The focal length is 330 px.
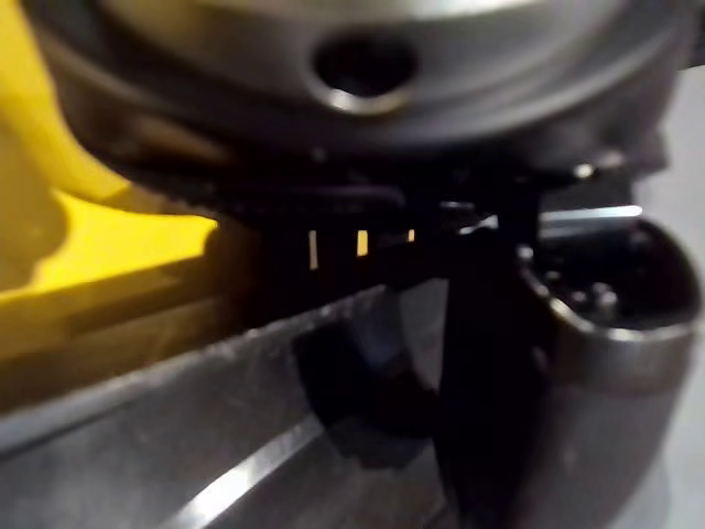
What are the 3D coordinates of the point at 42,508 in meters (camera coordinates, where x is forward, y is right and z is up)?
(0.081, -0.084, -0.058)

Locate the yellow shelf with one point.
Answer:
(100, 252)

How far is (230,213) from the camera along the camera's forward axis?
6.9cm

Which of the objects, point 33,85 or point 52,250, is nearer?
point 33,85

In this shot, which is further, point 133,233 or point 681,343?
point 133,233

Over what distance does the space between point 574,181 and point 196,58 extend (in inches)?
2.11

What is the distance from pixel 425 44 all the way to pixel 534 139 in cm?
1.8

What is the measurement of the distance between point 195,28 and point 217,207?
3.2 cm

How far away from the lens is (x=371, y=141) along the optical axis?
6.3 cm

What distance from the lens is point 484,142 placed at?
1.71 inches

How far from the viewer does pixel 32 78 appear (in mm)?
63

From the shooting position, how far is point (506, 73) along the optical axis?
38 millimetres

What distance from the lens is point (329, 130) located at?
43 mm

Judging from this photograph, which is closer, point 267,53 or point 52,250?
point 267,53

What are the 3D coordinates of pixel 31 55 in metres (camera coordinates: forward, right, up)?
(0.062, -0.066, 0.045)

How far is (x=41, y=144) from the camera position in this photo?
0.066m

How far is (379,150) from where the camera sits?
2.57 inches

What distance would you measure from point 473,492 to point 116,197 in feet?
0.454
